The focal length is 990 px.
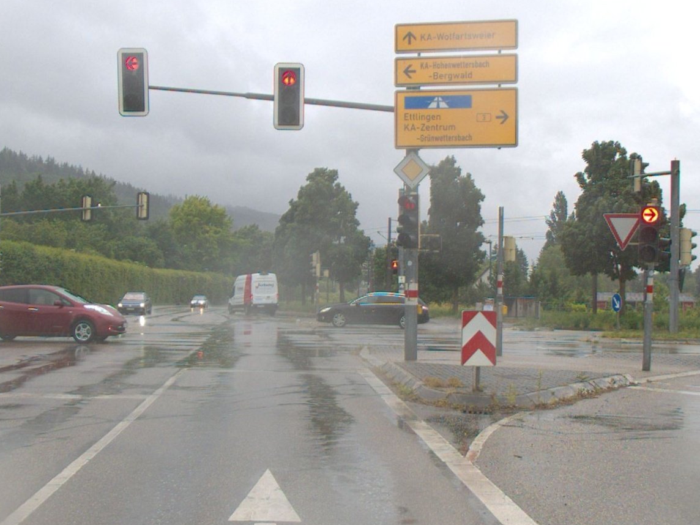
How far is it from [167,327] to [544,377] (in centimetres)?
2364

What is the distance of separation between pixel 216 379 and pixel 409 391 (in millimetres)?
3595

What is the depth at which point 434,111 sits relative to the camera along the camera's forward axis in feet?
69.9

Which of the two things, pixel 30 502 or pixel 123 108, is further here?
pixel 123 108

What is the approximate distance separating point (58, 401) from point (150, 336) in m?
17.6

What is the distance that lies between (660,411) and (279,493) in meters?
8.00

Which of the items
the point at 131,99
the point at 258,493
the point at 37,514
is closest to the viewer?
the point at 37,514

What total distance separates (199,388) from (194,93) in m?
8.56

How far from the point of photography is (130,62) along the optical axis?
20939mm

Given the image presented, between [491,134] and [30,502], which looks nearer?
[30,502]

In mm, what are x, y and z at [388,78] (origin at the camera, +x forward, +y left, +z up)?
(21329, -829, 3754)

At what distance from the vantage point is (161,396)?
13.5 m

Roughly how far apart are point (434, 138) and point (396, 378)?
6505 mm

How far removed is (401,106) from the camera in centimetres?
2135

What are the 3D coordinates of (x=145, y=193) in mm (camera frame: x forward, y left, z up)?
(49950, 10432, 3343)

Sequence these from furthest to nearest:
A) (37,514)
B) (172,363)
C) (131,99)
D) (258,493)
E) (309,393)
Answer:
(131,99) > (172,363) > (309,393) > (258,493) > (37,514)

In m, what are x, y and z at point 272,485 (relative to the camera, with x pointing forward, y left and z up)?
(7.60, 0.60, -1.65)

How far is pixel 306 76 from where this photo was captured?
69.4 ft

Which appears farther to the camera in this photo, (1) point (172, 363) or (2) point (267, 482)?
(1) point (172, 363)

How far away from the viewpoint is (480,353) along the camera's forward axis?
46.1 feet

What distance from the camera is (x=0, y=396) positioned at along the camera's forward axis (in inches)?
520

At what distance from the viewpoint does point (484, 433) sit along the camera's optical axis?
10.7 metres

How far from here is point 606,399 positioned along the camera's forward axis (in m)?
14.9
